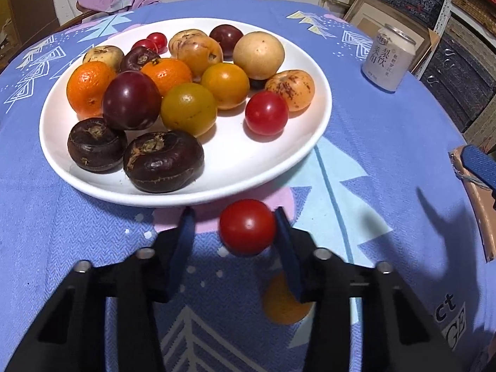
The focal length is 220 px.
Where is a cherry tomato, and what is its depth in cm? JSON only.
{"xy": [247, 232], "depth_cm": 10.3}
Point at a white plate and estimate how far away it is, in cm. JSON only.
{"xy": [272, 171], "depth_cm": 10.6}
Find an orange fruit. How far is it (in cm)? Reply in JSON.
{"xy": [282, 304], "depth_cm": 8.3}
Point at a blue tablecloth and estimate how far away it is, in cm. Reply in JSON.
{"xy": [395, 146], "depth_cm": 18.1}
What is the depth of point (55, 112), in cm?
13.4
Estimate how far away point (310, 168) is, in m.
0.156
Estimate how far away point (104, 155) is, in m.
0.113
